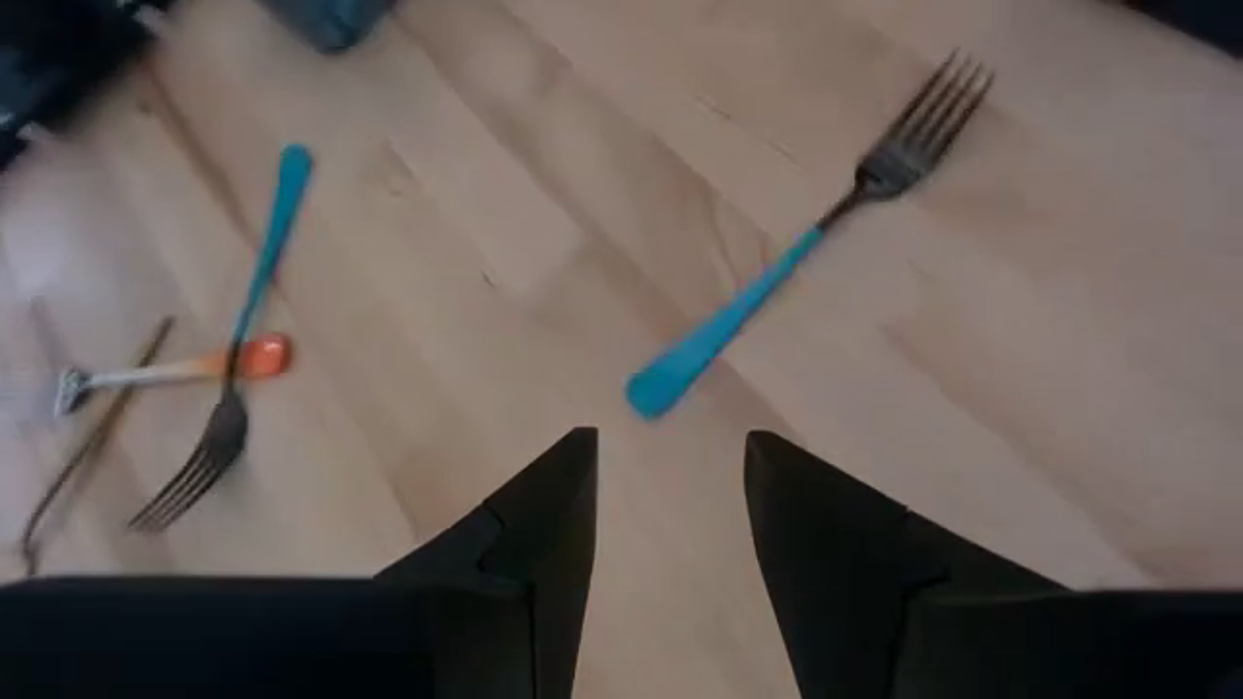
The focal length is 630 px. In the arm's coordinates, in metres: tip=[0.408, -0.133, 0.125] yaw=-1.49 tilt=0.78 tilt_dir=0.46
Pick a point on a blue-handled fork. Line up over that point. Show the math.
Blue-handled fork: pixel (806, 241)
Where the gripper would land: (777, 530)
Error right in the image ~ 0.022 m
Error up in the image ~ 0.106 m
Image right, in the arm's axes = (cos(yaw), sin(yaw)) = (cos(-1.49), sin(-1.49)) = (0.081, -0.997)
Image up, in the arm's axes = (-sin(yaw), cos(yaw)) = (0.997, 0.081)
Move = error right * image right + error up * image up = 0.022 * (0.081, -0.997) + 0.106 * (0.997, 0.081) = (0.107, -0.013) m
Goal = tip + move = (0.408, -0.133) + (0.107, -0.013) = (0.515, -0.146) m
Distance to move = sqrt(0.107**2 + (-0.013)**2) = 0.108 m
Already lined up (within 0.02 m)? 0.108 >= 0.02, so no
